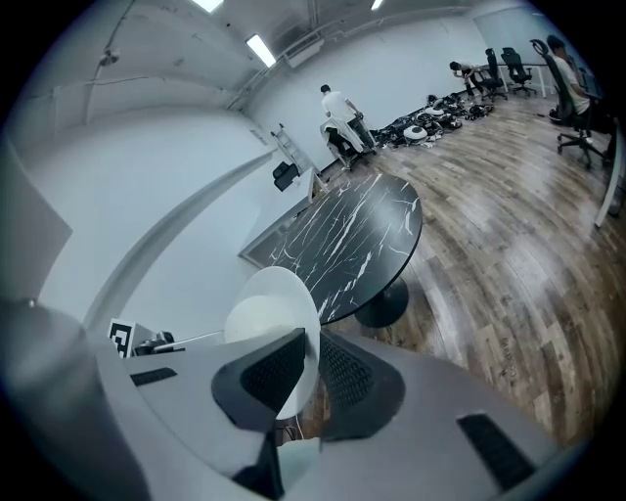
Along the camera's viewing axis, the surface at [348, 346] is 8cm out.
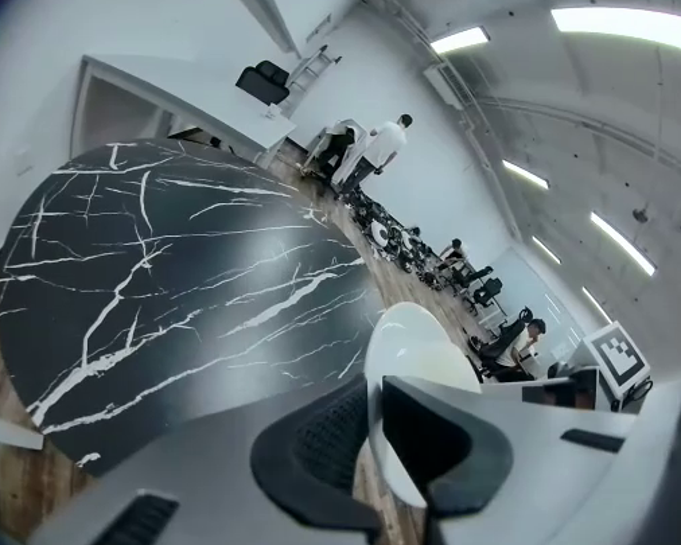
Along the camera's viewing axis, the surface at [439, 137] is 371cm out.
